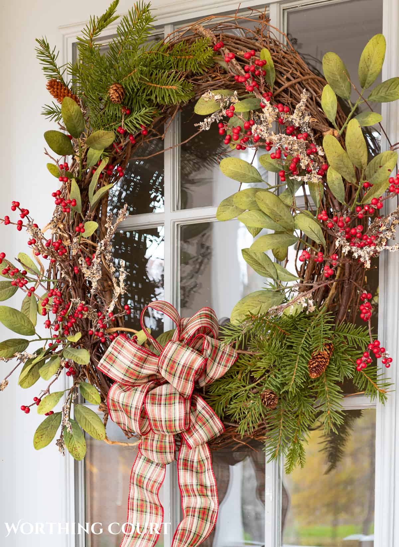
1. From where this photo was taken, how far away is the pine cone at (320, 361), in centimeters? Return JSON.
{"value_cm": 93.2}
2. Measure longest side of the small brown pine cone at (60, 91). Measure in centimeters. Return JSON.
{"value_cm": 5.2}
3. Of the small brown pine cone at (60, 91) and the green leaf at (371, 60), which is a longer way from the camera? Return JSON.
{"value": "small brown pine cone"}
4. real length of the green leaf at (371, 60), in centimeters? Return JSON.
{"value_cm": 6.5}
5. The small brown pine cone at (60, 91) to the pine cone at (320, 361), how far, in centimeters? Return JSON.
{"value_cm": 50.1}
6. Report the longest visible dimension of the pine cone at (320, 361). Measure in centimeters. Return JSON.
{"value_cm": 4.6}
